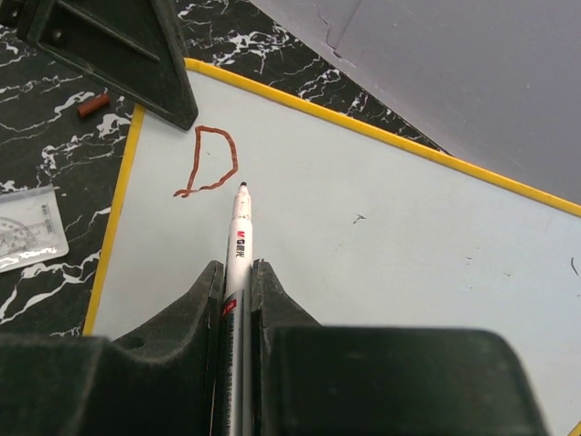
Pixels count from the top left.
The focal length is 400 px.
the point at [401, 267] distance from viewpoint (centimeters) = 24
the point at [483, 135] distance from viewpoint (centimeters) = 61
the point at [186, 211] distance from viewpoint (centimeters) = 23
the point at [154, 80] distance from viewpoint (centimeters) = 19
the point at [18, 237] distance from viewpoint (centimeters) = 35
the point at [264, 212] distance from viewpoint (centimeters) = 23
